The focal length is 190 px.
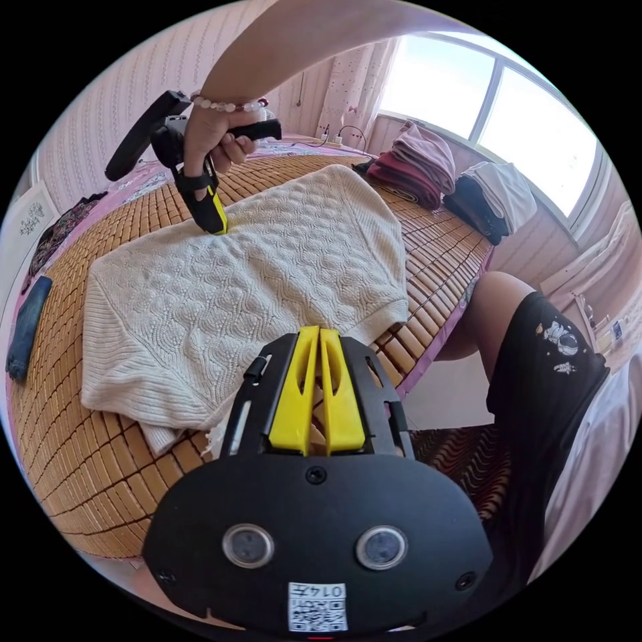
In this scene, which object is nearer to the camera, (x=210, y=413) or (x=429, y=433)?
(x=210, y=413)

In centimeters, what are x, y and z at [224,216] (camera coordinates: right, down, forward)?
(-12.4, -14.0, 19.4)

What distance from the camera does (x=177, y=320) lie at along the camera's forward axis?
142 mm

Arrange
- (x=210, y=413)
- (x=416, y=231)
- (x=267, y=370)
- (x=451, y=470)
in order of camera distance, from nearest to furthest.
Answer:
(x=267, y=370) → (x=210, y=413) → (x=451, y=470) → (x=416, y=231)

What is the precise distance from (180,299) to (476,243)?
64.3 cm

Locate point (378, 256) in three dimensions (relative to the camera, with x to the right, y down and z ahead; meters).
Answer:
(0.072, -0.094, 0.232)

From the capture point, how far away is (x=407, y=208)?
1.262 ft

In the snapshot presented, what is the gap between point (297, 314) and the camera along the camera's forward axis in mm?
164

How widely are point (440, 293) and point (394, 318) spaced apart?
11.4 centimetres

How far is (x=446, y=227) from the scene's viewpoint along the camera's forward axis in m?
0.39

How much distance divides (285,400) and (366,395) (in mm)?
34

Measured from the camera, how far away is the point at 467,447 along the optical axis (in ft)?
0.75

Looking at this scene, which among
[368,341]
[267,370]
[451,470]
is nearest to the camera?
[267,370]

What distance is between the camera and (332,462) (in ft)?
0.16

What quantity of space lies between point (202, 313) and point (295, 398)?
13.0 centimetres

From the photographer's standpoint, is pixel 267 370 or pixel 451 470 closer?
pixel 267 370

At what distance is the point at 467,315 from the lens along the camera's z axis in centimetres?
30.8

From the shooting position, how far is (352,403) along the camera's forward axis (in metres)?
0.07

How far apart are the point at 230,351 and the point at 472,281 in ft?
1.33

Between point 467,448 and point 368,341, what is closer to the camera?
point 368,341

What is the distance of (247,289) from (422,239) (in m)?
0.32

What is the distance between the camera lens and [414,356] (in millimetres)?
175

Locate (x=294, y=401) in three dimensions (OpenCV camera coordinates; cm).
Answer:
(-1.2, 3.1, 7.4)
